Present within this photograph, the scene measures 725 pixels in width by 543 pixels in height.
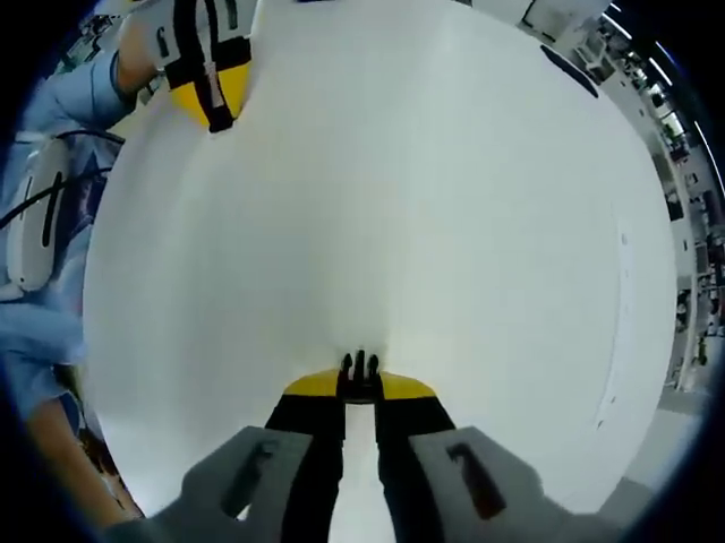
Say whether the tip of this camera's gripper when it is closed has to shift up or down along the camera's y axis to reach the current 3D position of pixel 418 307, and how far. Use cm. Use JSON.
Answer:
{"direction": "up", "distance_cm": 3.5}

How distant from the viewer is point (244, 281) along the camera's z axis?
0.405 ft

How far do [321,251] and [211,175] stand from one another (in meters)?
0.097

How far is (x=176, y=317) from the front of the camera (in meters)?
0.117

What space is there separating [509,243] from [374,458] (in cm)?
16.4

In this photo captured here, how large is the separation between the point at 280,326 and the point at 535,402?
0.189m

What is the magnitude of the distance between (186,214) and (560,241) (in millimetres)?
275

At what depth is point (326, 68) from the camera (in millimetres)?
146

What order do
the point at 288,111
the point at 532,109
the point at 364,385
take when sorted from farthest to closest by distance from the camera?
the point at 532,109 → the point at 288,111 → the point at 364,385

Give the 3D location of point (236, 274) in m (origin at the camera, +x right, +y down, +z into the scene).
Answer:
(-0.072, 0.003, 0.123)

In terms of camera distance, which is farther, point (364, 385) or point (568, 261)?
point (568, 261)

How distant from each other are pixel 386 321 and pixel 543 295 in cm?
11.6

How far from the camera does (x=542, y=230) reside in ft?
0.457

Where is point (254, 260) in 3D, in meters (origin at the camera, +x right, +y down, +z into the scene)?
(-0.061, -0.005, 0.125)

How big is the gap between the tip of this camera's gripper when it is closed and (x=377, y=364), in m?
0.010

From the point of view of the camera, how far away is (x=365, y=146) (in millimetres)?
137

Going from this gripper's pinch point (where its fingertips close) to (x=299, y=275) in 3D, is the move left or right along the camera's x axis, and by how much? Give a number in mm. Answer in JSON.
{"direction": "left", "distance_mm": 45}

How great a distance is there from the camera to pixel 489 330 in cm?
12.8

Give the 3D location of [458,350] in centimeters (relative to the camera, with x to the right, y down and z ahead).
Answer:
(5.6, 4.7, 12.6)

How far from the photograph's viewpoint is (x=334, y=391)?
8.1 centimetres

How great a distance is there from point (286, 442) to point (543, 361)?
17.3cm

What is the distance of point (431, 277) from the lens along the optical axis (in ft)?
0.426

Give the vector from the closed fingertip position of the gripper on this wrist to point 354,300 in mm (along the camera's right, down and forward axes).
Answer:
(-16, -39, -2)

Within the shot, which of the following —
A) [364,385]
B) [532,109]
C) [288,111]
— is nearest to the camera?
[364,385]

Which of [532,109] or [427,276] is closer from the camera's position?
[427,276]

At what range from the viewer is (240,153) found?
0.132 metres
